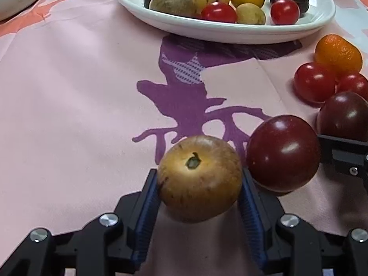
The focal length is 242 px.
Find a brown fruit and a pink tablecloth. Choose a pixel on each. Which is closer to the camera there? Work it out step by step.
Brown fruit: pixel (200, 178), depth ~ 9.9 cm
Pink tablecloth: pixel (41, 108), depth ~ 15.3 cm
Comparison: 9.9 < 15.3
Closer to the camera: brown fruit
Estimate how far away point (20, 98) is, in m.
0.158
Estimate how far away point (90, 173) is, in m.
0.126
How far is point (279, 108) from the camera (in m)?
0.161
